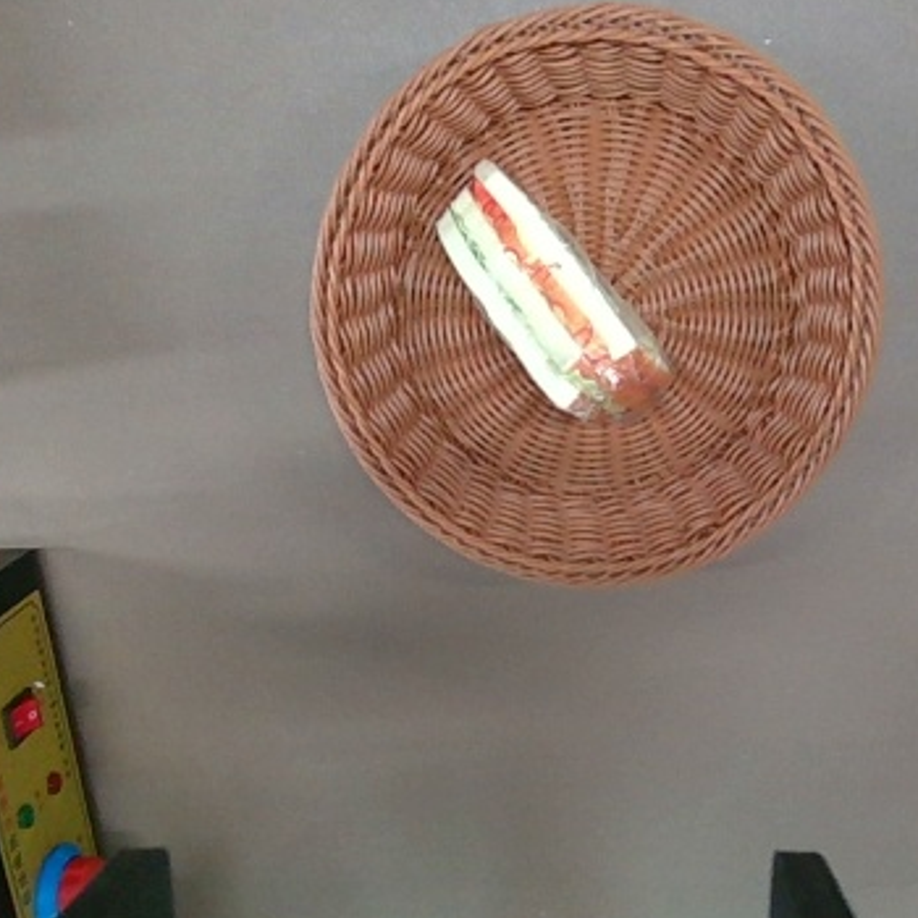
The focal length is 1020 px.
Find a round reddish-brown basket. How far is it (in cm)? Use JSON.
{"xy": [657, 135], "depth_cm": 53.4}
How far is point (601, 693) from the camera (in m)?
0.653
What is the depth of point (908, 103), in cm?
54.1
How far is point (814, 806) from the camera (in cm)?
67.7
